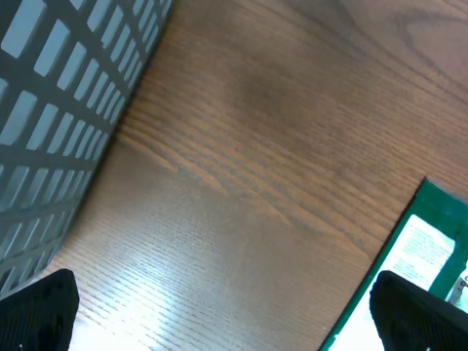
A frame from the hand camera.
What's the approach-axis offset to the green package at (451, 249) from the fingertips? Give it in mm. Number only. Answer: 184
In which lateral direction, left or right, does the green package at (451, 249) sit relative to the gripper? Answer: right
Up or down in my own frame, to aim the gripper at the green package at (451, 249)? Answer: down
